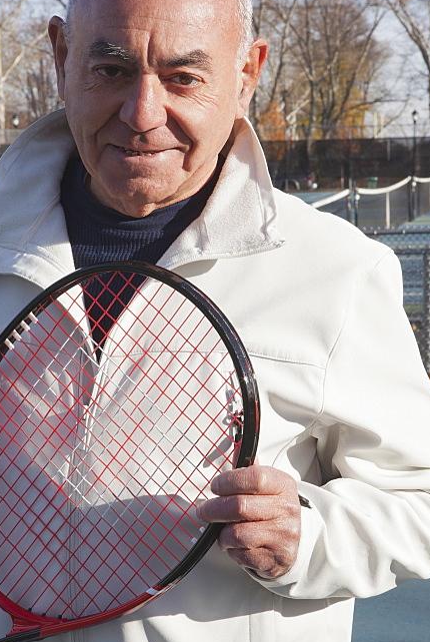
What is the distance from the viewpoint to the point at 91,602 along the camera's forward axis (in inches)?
66.5

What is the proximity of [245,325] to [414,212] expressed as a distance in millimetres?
28375

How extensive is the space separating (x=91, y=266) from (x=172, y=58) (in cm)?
34

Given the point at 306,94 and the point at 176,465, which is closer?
the point at 176,465

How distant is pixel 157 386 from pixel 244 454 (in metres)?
0.23

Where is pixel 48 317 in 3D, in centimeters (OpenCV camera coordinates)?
(-27, -1, 180)

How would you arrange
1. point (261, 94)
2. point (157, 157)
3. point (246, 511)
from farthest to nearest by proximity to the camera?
1. point (261, 94)
2. point (157, 157)
3. point (246, 511)

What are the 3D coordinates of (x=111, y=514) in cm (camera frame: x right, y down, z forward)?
(-16, 30, 169)

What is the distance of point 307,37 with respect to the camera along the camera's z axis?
5392cm

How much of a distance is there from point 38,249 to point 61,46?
366 millimetres

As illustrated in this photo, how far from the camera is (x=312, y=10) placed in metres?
51.8

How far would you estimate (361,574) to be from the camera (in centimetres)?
167

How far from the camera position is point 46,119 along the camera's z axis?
1.99 metres

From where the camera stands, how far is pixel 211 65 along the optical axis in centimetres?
177

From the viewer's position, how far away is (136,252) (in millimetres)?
1877

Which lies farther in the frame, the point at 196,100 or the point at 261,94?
the point at 261,94

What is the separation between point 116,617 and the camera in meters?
1.61

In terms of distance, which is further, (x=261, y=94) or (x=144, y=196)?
(x=261, y=94)

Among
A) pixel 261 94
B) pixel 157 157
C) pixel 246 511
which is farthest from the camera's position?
pixel 261 94

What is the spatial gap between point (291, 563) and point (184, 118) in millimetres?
710

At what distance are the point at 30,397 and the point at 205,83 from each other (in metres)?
0.58

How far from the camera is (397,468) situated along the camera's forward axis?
1768 mm

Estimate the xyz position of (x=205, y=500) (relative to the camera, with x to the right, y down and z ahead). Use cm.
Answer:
(-1, 27, 165)
